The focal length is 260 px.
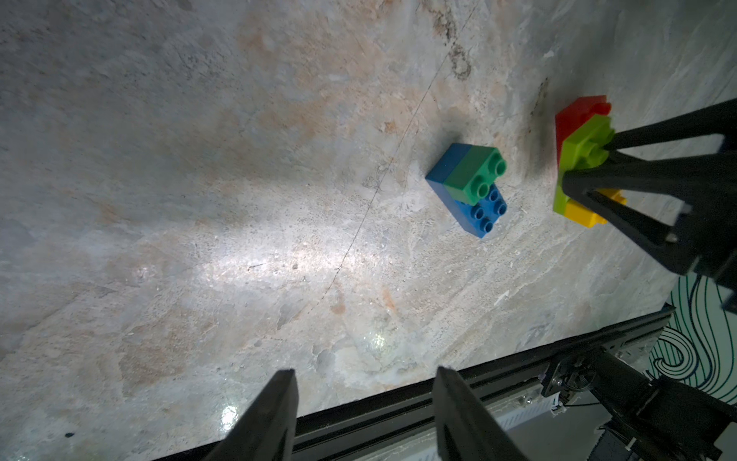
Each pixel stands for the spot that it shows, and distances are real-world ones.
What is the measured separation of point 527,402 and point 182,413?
1.382ft

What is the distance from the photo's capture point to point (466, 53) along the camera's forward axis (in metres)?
0.17

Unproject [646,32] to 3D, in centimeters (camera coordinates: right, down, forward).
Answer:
(24.3, -16.3, 22.2)

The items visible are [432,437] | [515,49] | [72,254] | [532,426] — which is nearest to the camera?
[72,254]

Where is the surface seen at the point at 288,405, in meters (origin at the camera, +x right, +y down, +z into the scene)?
(-0.025, 0.052, 0.085)

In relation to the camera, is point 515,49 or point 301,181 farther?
point 515,49

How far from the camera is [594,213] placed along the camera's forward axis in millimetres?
200

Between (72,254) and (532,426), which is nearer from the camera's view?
(72,254)

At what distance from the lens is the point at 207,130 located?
12.4cm

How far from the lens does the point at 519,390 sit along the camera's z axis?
0.36m

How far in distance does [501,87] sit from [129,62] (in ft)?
0.69

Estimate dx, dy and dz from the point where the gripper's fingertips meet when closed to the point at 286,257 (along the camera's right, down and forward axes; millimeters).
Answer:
(-49, -37, 66)

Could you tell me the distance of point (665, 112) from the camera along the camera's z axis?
270mm

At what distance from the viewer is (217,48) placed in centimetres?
11.6

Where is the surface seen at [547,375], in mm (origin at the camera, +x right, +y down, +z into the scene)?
(264, 189, 370)

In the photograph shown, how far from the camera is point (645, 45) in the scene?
226 mm

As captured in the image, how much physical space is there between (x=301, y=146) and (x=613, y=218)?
0.22 meters

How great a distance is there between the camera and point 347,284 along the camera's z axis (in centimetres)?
18.7

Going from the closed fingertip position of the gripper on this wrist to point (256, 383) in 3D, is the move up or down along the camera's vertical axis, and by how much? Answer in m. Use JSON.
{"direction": "down", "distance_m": 0.048}

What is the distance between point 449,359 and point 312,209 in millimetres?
212

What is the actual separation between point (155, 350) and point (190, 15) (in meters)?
0.16

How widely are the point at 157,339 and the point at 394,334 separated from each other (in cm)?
16.5

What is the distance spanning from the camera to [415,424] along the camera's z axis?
282mm

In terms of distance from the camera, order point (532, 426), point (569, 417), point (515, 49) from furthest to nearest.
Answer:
point (569, 417)
point (532, 426)
point (515, 49)

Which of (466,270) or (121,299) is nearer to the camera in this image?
(121,299)

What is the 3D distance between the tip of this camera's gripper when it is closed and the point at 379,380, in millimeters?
160

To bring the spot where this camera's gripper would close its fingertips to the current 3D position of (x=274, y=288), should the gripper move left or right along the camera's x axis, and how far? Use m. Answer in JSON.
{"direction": "left", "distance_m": 0.057}
